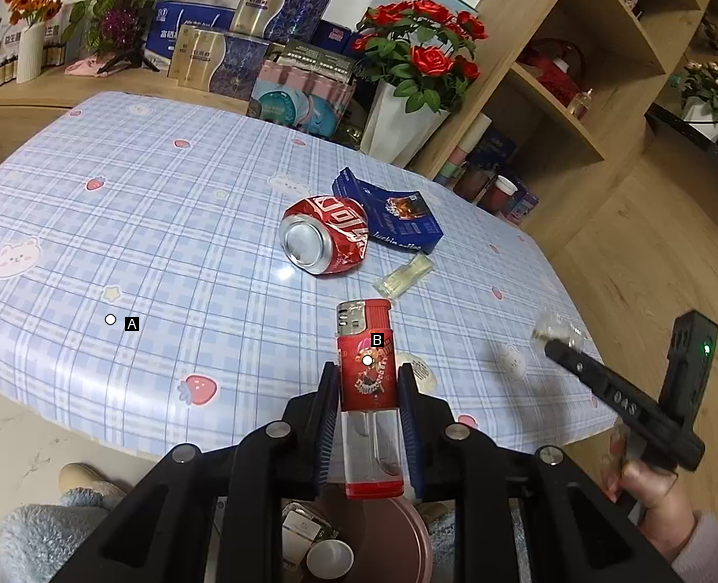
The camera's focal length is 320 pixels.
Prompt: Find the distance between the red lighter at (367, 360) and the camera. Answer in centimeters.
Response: Close to 11.7 centimeters.

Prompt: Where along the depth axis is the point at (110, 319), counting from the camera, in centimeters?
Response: Roughly 20.0 centimeters from the viewpoint.

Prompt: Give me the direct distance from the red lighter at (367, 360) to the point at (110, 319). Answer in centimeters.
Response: About 22.5 centimeters, straight-line.

